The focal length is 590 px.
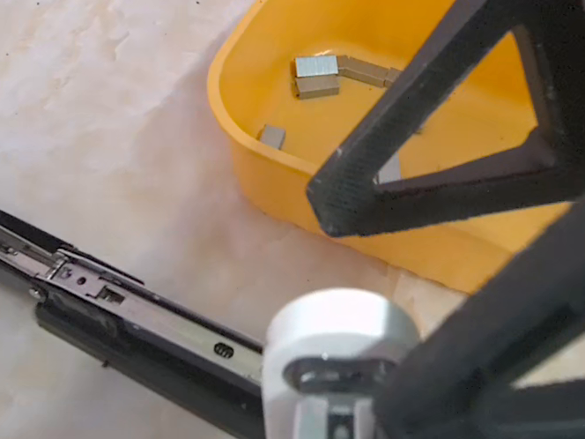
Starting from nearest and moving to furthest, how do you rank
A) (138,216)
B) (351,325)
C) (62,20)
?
1. (351,325)
2. (138,216)
3. (62,20)

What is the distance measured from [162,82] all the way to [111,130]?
1.82 inches

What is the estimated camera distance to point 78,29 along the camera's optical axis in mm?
399

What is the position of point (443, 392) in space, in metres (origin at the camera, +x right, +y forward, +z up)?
(0.020, 0.080, -0.021)

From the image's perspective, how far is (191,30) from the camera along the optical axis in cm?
40.4

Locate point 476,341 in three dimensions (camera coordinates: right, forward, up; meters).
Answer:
(0.023, 0.075, -0.014)

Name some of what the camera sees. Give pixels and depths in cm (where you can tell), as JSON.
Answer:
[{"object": "staples", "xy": [322, 76], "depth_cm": 36.9}, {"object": "yellow tray", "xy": [243, 133]}, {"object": "small pink-and-white stapler", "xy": [336, 336], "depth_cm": 9.2}]

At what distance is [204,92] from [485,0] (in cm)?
27.1

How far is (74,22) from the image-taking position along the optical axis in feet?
1.32

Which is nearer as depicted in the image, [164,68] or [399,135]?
[399,135]

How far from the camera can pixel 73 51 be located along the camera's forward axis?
388 millimetres

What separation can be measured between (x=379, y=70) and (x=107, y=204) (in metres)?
0.18

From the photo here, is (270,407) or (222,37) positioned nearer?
(270,407)

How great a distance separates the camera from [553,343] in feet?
0.24

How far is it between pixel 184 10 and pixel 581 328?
39.0cm

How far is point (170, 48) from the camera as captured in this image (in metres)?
0.39

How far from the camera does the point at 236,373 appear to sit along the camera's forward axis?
24.8cm

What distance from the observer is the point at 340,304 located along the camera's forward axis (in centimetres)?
9.5
